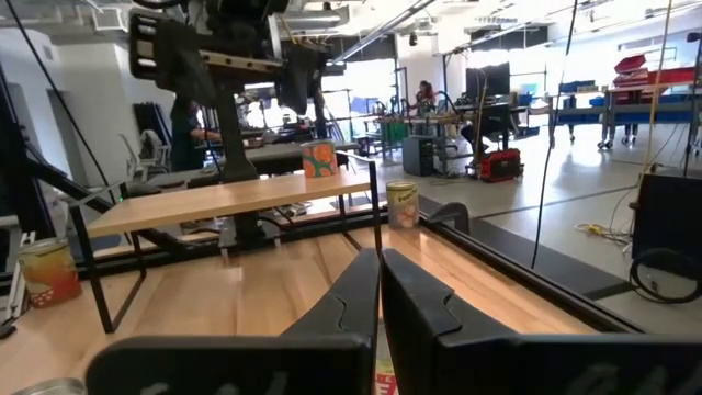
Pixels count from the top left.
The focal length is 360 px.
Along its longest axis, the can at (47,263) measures 4.1 inches.
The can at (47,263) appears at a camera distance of 22.1 inches.
